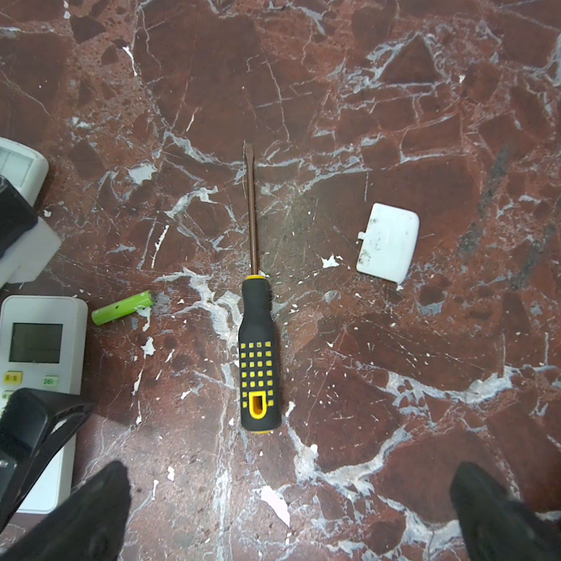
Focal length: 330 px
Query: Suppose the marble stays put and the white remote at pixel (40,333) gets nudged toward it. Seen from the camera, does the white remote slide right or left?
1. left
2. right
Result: 2. right
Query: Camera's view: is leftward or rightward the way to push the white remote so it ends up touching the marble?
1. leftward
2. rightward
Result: 2. rightward
